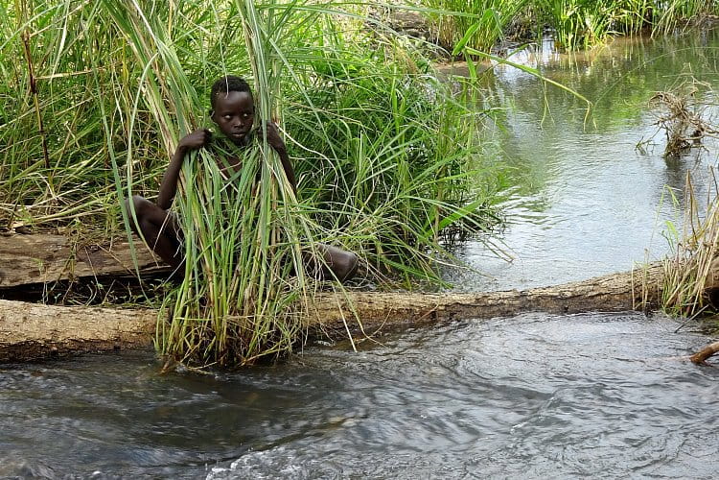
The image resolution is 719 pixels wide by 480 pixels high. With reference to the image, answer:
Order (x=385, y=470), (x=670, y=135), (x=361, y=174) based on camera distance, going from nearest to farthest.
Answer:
(x=385, y=470), (x=361, y=174), (x=670, y=135)

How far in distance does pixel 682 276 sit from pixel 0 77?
10.5ft

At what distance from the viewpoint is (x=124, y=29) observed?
3275mm

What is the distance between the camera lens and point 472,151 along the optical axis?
4699 millimetres

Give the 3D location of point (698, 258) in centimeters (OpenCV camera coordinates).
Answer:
(136, 7, 362)

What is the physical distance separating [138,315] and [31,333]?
40 cm

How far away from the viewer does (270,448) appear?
112 inches

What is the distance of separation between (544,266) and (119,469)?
2.43 m

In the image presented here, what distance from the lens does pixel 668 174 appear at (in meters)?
5.79

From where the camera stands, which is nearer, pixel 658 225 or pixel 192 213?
pixel 192 213

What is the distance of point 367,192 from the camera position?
177 inches

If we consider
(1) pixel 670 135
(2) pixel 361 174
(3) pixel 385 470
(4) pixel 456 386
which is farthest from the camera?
(1) pixel 670 135

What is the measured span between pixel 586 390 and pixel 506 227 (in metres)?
2.01

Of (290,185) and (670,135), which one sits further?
(670,135)

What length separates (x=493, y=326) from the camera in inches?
146

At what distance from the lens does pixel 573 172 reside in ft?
19.4

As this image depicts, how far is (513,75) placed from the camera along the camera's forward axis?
30.5 ft

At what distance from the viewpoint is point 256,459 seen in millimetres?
2795

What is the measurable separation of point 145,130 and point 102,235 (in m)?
0.54

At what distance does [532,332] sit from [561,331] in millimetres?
116

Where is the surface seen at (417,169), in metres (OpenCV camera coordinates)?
(0.30, -0.37, 4.70)

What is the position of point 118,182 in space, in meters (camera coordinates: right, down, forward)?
(-0.80, -0.19, 2.98)
